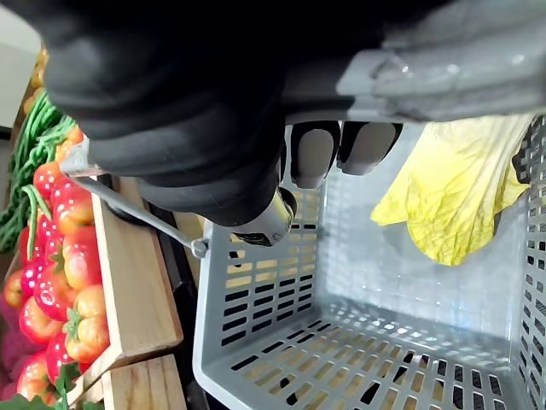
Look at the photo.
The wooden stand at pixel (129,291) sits 30.7 centimetres from the camera.
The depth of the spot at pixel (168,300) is 34.4 centimetres.
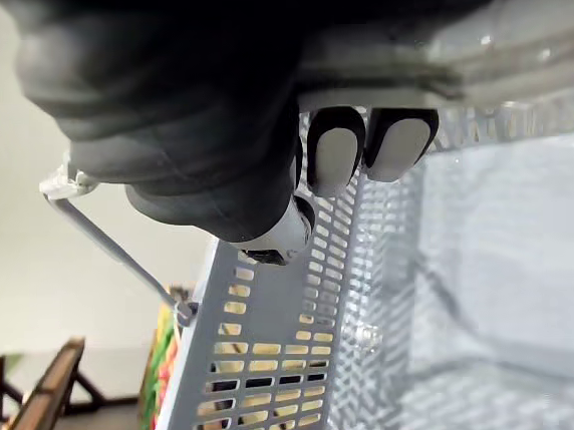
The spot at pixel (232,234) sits 8.5 centimetres from the camera.
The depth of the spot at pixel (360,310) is 31.2 centimetres.
